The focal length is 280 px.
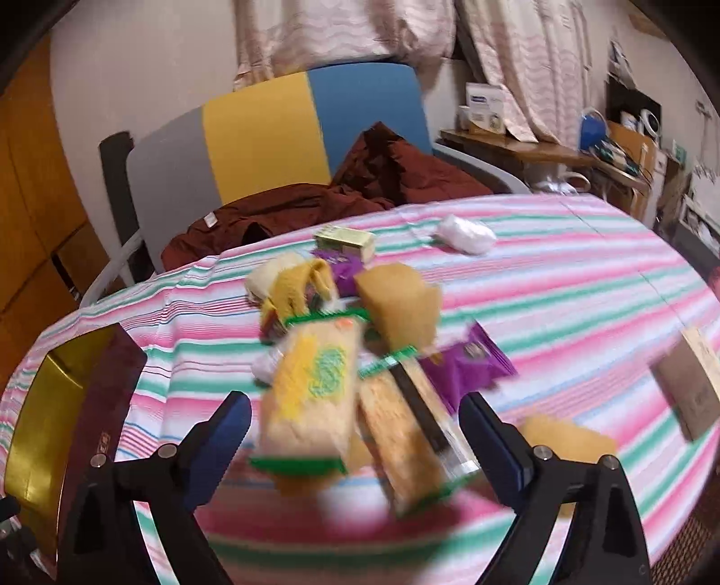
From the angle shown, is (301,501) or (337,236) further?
(337,236)

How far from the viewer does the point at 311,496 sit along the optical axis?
0.144m

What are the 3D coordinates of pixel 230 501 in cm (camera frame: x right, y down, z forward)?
(-8.3, 12.6, 14.1)

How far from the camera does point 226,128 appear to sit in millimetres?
692

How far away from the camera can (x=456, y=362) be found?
17.0 cm

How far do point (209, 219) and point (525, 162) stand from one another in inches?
42.35

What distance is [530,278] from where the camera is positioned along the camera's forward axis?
0.262 m

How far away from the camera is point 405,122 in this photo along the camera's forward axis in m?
0.763

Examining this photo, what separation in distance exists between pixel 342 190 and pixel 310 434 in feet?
1.878

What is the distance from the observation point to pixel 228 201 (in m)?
0.816

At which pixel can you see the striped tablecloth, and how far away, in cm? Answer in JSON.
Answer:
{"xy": [562, 288], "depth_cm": 24.2}

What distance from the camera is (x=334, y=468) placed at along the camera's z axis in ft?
0.380

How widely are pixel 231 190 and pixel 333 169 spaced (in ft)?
1.148

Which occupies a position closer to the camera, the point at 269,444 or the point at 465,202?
the point at 269,444

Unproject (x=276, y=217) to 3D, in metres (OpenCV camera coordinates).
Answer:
(-0.236, -0.300, 0.789)

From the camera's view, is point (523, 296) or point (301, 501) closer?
point (301, 501)

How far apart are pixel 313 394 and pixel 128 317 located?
0.388m

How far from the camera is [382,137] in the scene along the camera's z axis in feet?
2.046
